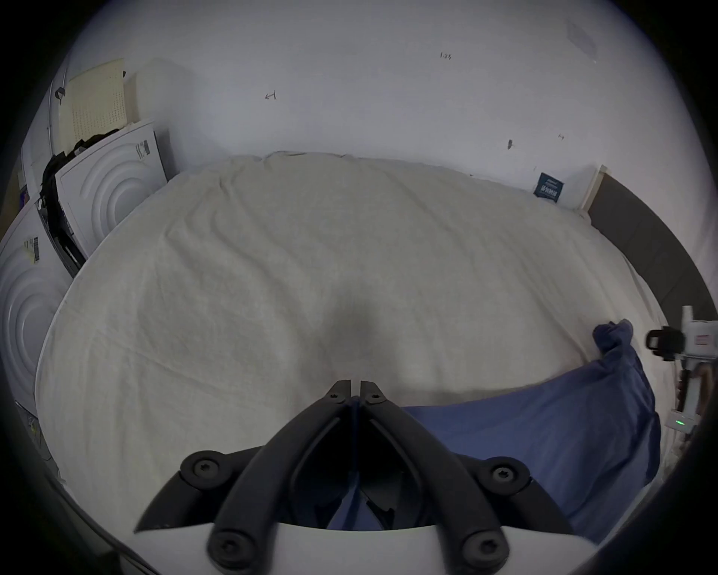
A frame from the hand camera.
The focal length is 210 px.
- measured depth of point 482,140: 62.3 centimetres.
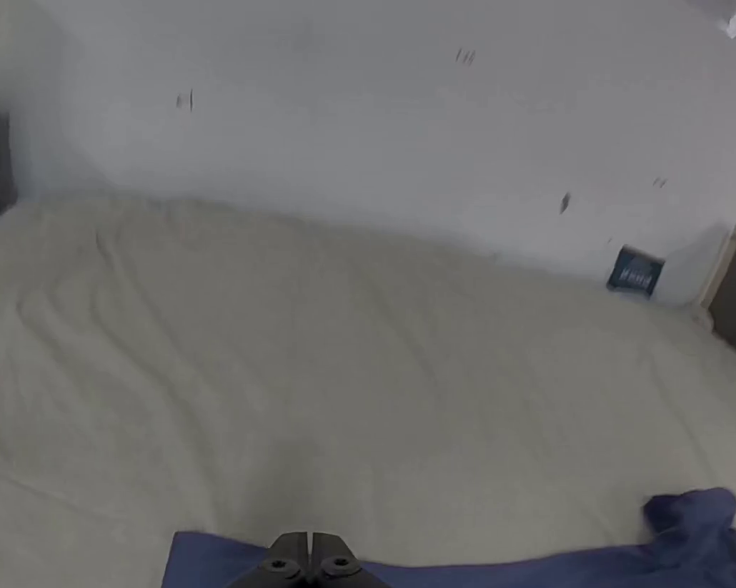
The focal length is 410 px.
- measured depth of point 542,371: 54.5 centimetres.
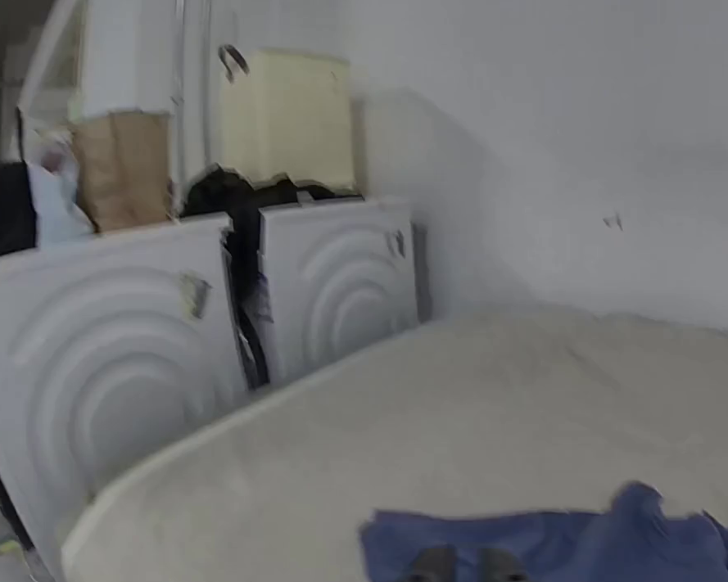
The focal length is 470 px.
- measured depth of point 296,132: 139.0 centimetres.
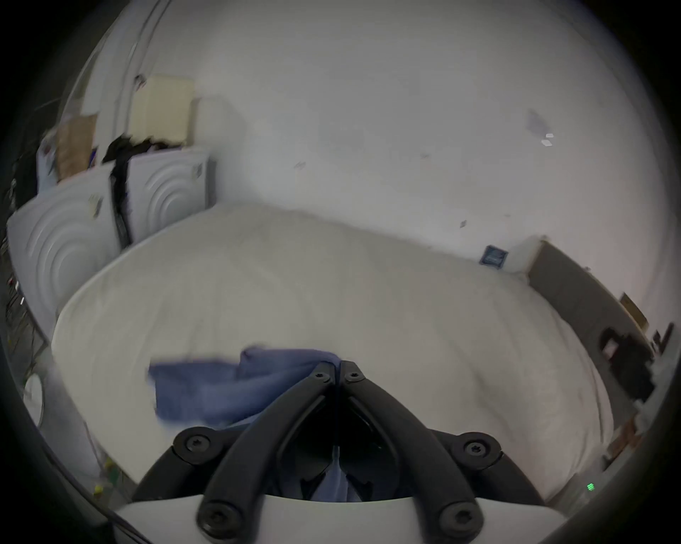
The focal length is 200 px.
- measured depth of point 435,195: 96.1 centimetres.
